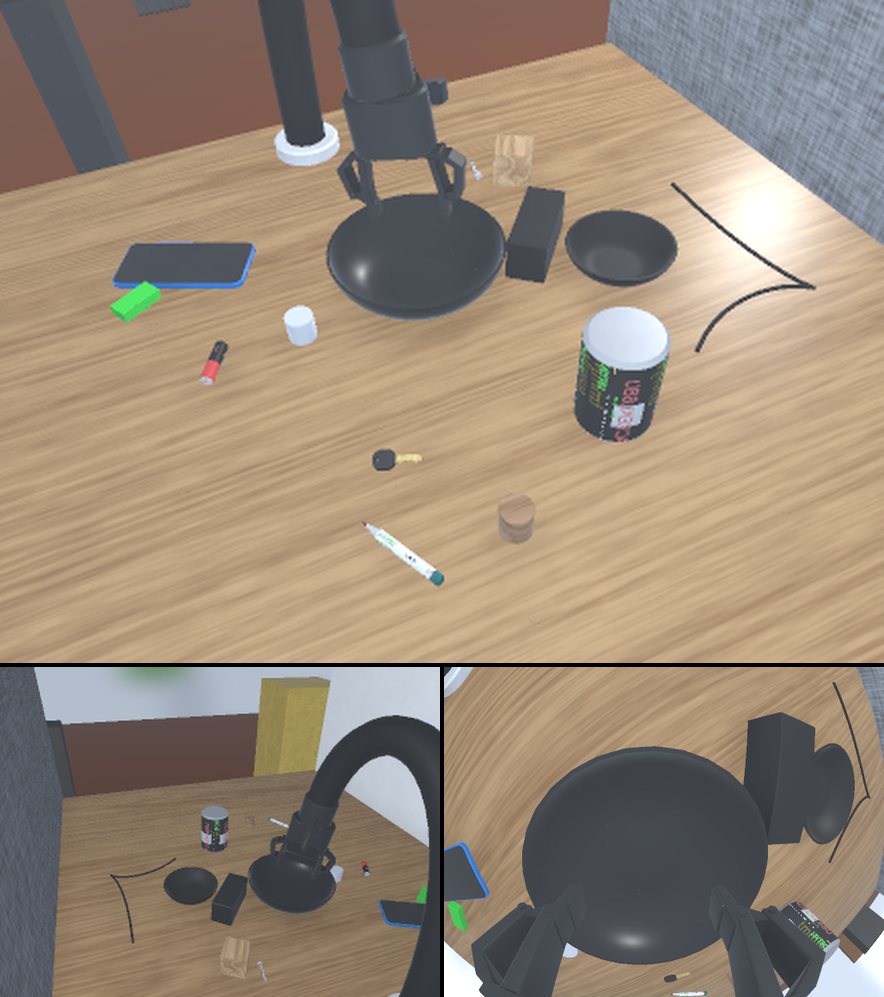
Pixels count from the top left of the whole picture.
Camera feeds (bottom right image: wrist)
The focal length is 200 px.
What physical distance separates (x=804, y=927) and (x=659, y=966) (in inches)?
8.83

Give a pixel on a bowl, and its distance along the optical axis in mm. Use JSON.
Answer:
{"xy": [645, 851], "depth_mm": 185}

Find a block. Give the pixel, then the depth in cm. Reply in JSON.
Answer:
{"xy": [780, 773], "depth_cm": 13.0}

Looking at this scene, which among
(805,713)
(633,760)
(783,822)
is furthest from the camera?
(805,713)

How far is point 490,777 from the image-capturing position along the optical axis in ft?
0.45

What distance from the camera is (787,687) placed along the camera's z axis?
15.4 cm

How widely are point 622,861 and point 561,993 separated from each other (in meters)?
0.35

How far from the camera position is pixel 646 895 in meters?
0.20

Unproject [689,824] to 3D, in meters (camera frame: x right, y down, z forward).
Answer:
(0.024, -0.007, 0.182)

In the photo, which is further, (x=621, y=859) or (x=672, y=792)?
(x=621, y=859)

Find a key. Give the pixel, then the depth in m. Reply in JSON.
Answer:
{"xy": [675, 977], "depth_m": 0.273}

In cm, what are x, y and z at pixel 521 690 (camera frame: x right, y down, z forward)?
(-13.2, -13.1, 11.5)

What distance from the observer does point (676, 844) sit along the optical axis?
18.8 cm

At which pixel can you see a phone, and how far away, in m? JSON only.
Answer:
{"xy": [453, 875], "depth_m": 0.148}

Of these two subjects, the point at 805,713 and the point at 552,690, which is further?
the point at 805,713

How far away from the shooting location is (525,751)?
0.14m

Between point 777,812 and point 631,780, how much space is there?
118 mm

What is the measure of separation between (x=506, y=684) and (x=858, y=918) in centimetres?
161.3

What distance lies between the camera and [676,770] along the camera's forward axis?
0.14 m

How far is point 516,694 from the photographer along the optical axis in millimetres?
115

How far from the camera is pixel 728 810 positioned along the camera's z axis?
0.522 ft
